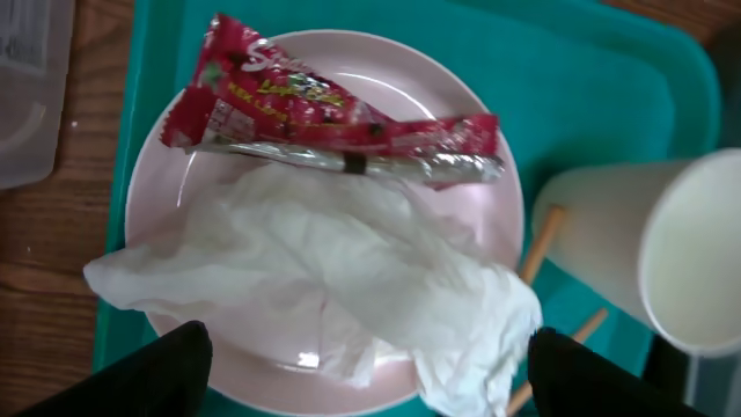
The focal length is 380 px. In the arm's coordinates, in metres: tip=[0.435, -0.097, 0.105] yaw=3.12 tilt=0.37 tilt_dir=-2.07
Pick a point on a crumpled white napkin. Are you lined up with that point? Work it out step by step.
Crumpled white napkin: at (346, 272)
Spot straight below the gripper: (344, 277)
Gap right in the picture: about 0.001 m
Gap up in the picture: about 0.002 m
Picture right, in the arm's axes = (cos(yaw), sin(yaw)) = (cos(3.12), sin(3.12)) = (-1.000, 0.022)
Picture up, in the arm's axes = (-sin(yaw), cos(yaw)) = (-0.022, -1.000)
Move = gap right * picture right + gap up * picture up = 0.001 * (-1.000, 0.022) + 0.002 * (-0.022, -1.000) = (-0.001, -0.002) m
New position = tip + move = (0.435, -0.097) + (-0.001, -0.002) = (0.434, -0.099) m
Distance to move = sqrt((-0.001)^2 + (-0.002)^2) = 0.002 m
Lined up (within 0.02 m)? 0.002 < 0.02, so yes
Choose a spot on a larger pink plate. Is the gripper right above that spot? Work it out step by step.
Larger pink plate: at (472, 211)
Spot straight below the gripper: (344, 277)
Gap right in the picture: about 0.076 m
Gap up in the picture: about 0.020 m
Picture right, in the arm's axes = (cos(yaw), sin(yaw)) = (cos(3.12), sin(3.12)) = (-1.000, 0.022)
Picture up, in the arm's axes = (-sin(yaw), cos(yaw)) = (-0.022, -1.000)
Move = gap right * picture right + gap up * picture up = 0.076 * (-1.000, 0.022) + 0.020 * (-0.022, -1.000) = (-0.076, -0.018) m
New position = tip + move = (0.435, -0.097) + (-0.076, -0.018) = (0.359, -0.115) m
Distance to move = sqrt((-0.076)^2 + (-0.018)^2) = 0.078 m
Lined up (within 0.02 m)? 0.078 >= 0.02, so no
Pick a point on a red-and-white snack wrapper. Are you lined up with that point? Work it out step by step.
Red-and-white snack wrapper: at (324, 116)
Spot straight below the gripper: (344, 277)
Gap right in the picture: about -0.006 m
Gap up in the picture: about 0.064 m
Picture right, in the arm's axes = (cos(yaw), sin(yaw)) = (cos(3.12), sin(3.12)) = (-1.000, 0.022)
Picture up, in the arm's axes = (-sin(yaw), cos(yaw)) = (-0.022, -1.000)
Move = gap right * picture right + gap up * picture up = -0.006 * (-1.000, 0.022) + 0.064 * (-0.022, -1.000) = (0.005, -0.064) m
New position = tip + move = (0.435, -0.097) + (0.005, -0.064) = (0.440, -0.161) m
Distance to move = sqrt(0.005^2 + (-0.064)^2) = 0.064 m
Lined up (within 0.02 m)? 0.064 >= 0.02, so no
